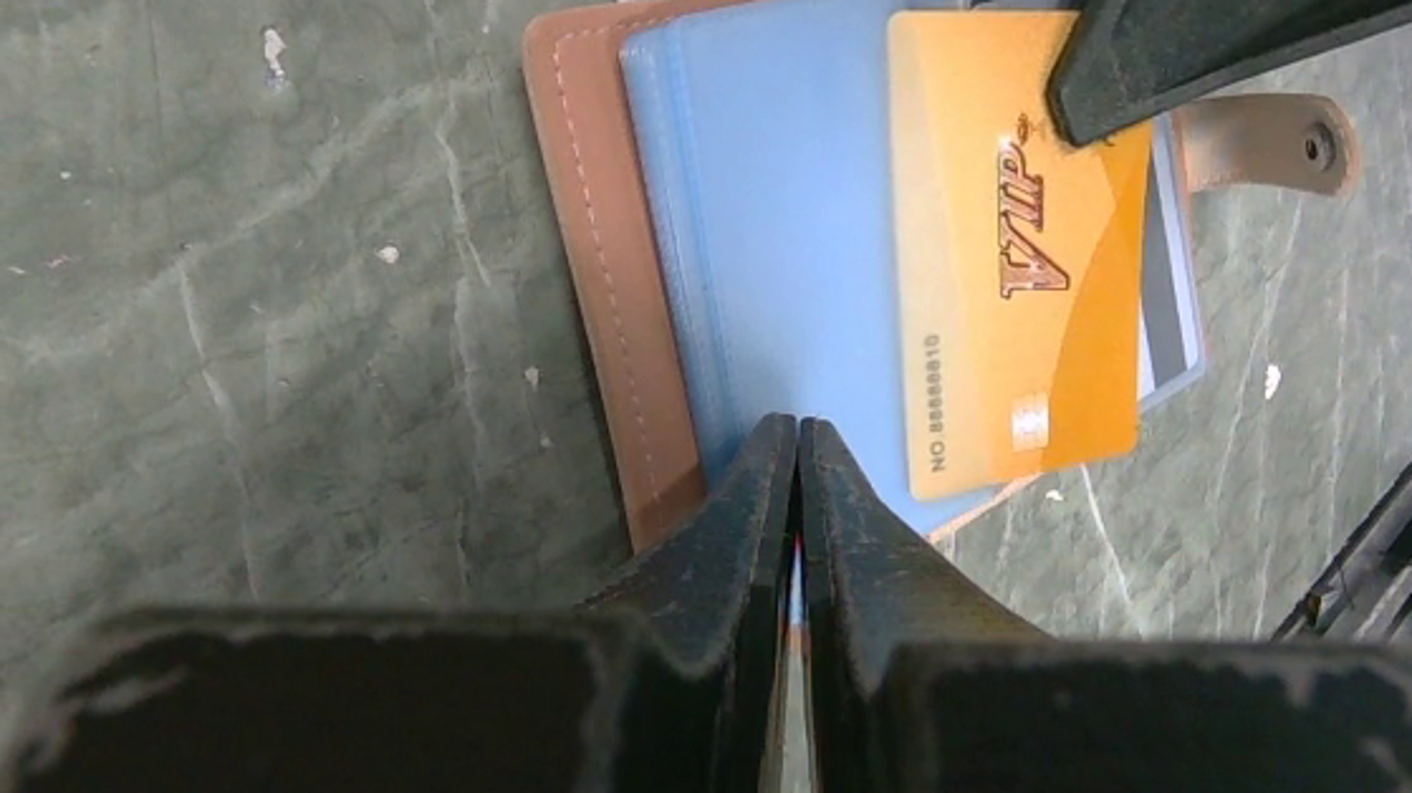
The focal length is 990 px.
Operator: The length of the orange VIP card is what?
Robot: ~8.5 centimeters
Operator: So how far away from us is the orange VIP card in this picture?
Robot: ~17.9 centimeters
